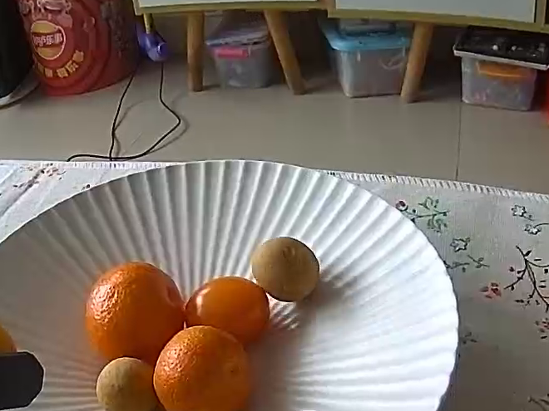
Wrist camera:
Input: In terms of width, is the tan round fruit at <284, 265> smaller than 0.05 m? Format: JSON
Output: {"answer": true}
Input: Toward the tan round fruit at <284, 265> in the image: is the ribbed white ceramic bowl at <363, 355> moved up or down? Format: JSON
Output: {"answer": "up"}
